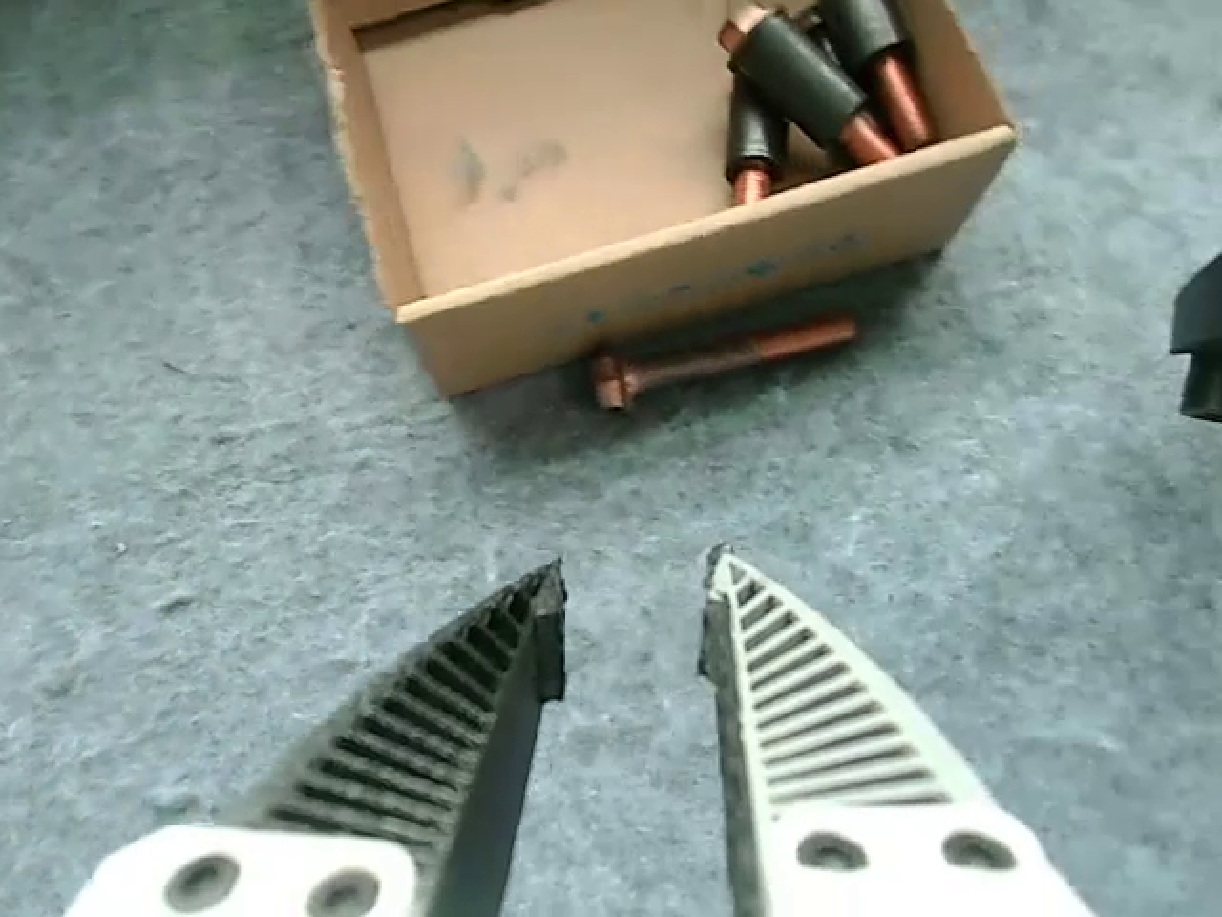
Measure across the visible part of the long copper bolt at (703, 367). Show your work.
True span ~ 6.9 cm
Opposite edges: (594, 385), (833, 347)
Apparent span = sqrt((833 - 594)**2 + (385 - 347)**2) = 242 px
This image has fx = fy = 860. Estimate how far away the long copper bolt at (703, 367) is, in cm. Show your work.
Distance = focal length * true span / apparent span = 860 * 6.9 / 242 = 24.5 cm
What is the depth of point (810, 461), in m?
0.233
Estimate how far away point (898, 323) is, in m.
0.242
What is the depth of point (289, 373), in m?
0.250
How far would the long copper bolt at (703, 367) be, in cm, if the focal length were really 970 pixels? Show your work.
Distance = focal length * true span / apparent span = 970 * 6.9 / 242 = 27.7 cm
